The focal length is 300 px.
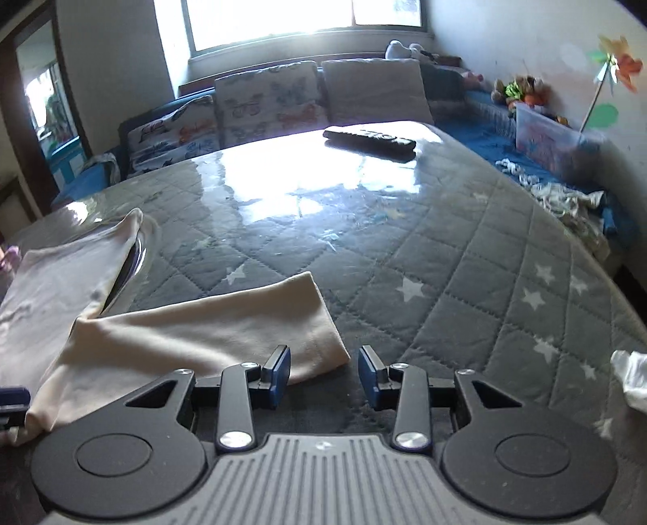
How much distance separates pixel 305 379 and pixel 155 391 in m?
0.111

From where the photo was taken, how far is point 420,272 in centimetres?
23.1

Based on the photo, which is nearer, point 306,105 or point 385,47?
point 306,105

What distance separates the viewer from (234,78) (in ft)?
4.583

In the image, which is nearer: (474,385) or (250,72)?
(474,385)

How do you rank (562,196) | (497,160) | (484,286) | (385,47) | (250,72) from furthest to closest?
(385,47)
(250,72)
(497,160)
(562,196)
(484,286)

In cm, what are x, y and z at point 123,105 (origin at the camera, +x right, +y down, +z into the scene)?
(-136.5, -119.8, 146.7)

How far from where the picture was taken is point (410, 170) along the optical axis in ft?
1.216

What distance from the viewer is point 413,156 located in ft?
1.327

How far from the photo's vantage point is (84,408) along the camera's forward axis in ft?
0.531

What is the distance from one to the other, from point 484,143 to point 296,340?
5.016 ft

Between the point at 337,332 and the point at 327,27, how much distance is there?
278.2 cm

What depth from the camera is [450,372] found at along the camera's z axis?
0.166m

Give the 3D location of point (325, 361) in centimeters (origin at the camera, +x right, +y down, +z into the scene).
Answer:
(0.2, 4.9, 17.8)

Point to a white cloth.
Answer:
(631, 380)

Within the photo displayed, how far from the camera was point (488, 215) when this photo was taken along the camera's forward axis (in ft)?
0.921

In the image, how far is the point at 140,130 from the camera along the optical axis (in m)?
1.446

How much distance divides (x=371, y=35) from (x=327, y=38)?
379 mm
